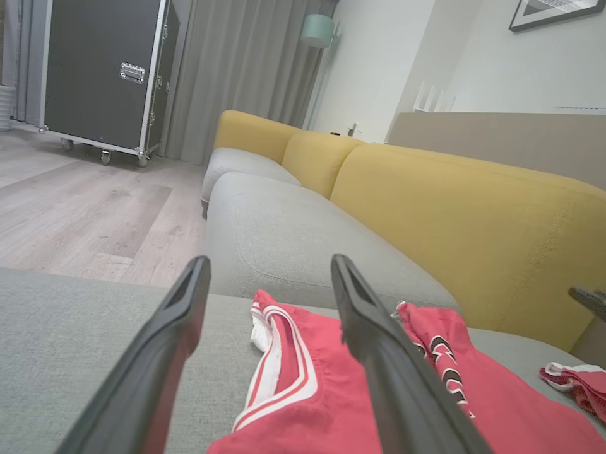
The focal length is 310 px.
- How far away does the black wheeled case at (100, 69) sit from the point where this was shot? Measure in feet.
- 6.4 feet.
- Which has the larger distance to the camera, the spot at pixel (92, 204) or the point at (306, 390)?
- The spot at pixel (92, 204).
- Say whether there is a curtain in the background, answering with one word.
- Yes
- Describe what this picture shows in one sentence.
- A gripper is held over a red garment with white trim on a grey sofa with yellow backrests, in a room with a wheeled case and curtains in the background.
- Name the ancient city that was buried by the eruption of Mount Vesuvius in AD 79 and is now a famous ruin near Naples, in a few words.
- Pompeii
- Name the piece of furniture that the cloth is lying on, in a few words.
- A grey sofa seat
